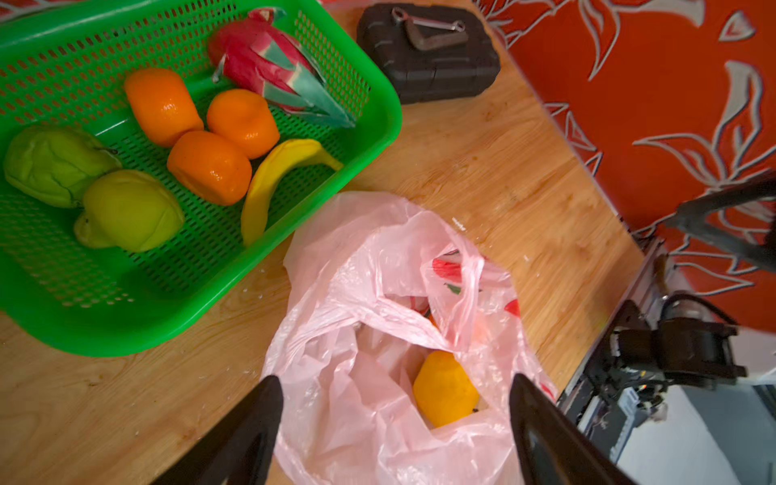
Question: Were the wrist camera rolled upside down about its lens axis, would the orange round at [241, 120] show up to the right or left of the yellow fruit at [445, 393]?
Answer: right

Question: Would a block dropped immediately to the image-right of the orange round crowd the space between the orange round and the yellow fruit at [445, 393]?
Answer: yes

